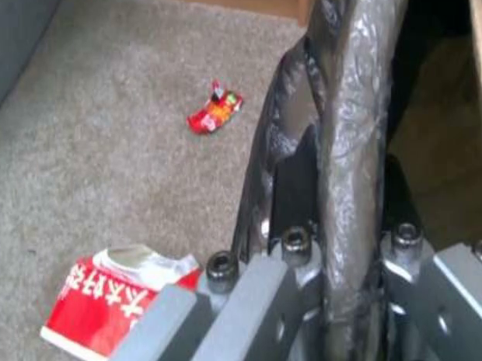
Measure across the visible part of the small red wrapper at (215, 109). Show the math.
Actual size ≈ 7.2 cm
Edges: (198, 133), (229, 91)
Size in pixels = sqrt((229 - 198)^2 + (133 - 91)^2) = 52 px
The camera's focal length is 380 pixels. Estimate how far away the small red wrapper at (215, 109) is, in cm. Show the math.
Distance from the camera = focal length * actual size / size in pixels = 380 * 7.2 / 52 = 52.6 cm
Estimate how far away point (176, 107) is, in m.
0.53
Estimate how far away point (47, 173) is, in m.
0.46
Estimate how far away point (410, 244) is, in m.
0.10
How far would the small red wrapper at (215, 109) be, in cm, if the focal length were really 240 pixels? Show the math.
Distance from the camera = focal length * actual size / size in pixels = 240 * 7.2 / 52 = 33.2 cm
